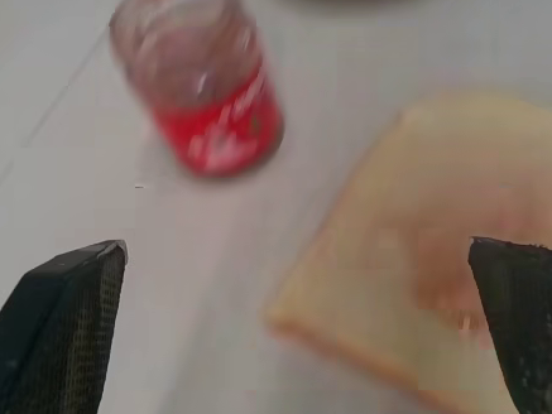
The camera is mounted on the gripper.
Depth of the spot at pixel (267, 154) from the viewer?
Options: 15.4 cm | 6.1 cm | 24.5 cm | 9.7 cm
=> 24.5 cm
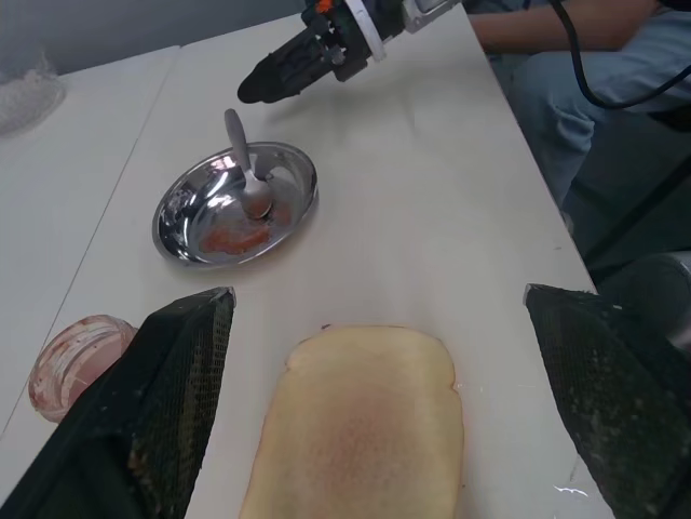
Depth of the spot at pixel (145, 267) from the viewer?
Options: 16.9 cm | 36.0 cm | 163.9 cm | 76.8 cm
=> 36.0 cm
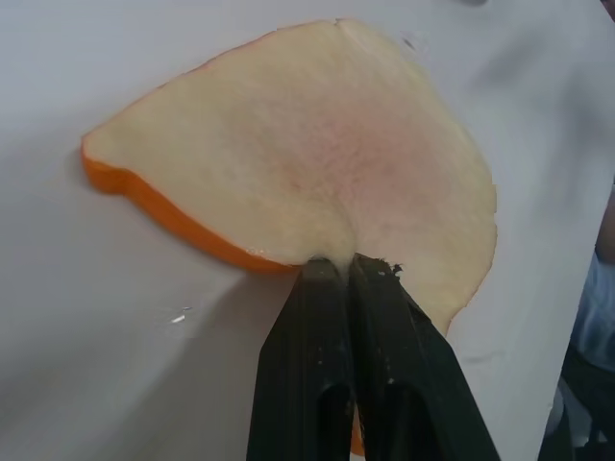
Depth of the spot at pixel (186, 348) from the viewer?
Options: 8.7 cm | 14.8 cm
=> 8.7 cm
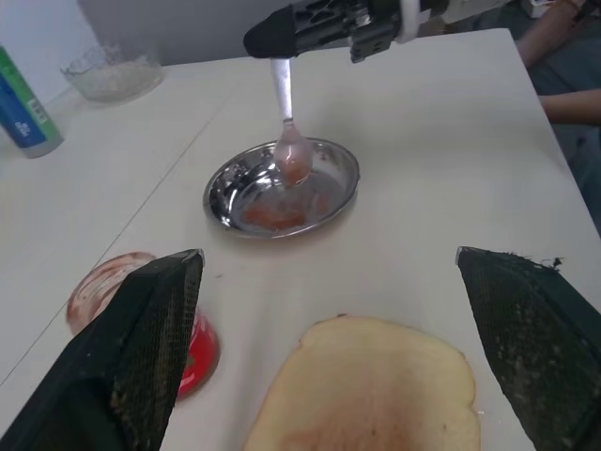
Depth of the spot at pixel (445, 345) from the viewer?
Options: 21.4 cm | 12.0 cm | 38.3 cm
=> 21.4 cm
